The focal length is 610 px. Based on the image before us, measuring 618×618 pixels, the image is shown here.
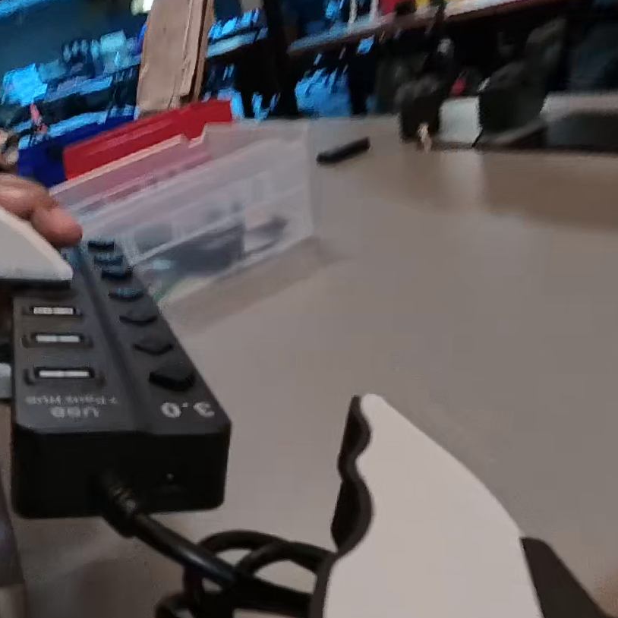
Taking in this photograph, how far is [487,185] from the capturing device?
0.658m

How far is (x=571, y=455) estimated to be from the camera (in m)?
0.294

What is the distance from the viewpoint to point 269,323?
48.1 centimetres

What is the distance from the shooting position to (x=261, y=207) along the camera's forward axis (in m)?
0.594

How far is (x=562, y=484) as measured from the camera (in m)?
0.279

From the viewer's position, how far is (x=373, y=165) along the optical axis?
0.824m

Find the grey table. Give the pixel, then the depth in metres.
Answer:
[532,325], 0.404 metres

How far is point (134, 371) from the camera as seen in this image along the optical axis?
0.444ft

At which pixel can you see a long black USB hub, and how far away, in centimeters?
[114, 389], 12.5 centimeters

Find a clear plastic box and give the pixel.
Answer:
(201,199)
